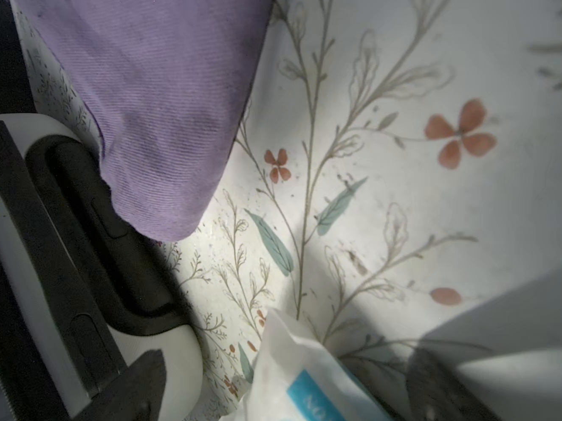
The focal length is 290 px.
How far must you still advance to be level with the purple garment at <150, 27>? approx. 6.6 cm
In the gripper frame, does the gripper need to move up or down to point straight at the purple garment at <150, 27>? up
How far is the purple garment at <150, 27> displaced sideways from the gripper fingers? left 5.1 cm
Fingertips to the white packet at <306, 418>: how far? approx. 1.7 cm
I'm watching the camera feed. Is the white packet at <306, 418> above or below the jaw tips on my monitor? below
